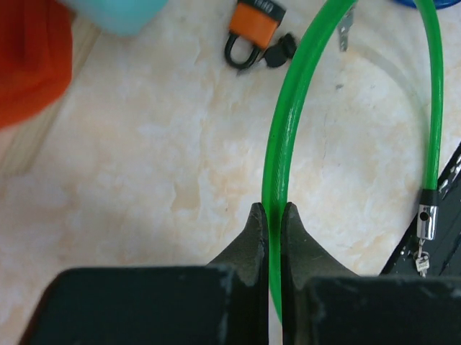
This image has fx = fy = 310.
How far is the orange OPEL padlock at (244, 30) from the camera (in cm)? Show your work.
True span: about 4.1 cm
Opposite edges: (229, 24), (269, 42)
Span in pixels = sqrt((269 - 229)^2 + (42 - 24)^2) = 44 px
Depth = focal length * true span / span in pixels = 310 * 4.1 / 44 = 28.9 cm
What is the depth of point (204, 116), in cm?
31.7
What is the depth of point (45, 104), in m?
0.182
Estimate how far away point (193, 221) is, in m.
0.327
